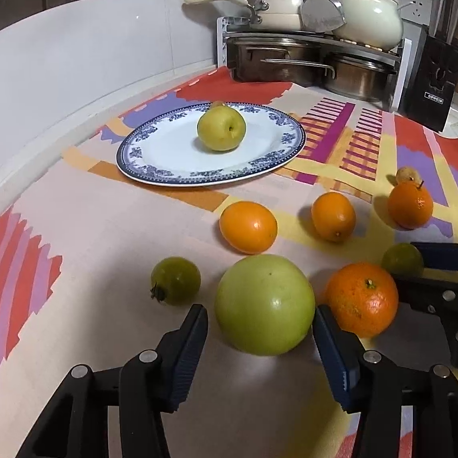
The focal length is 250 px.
The real-world width of the small round fruit seen at (247, 225) is close to 0.037 m.
The span of the large green fruit seen at (265, 303) from edge to edge is 0.042 m.
Out of the large green fruit seen at (265, 303) and the blue-patterned plate, the one further from the camera is the blue-patterned plate.
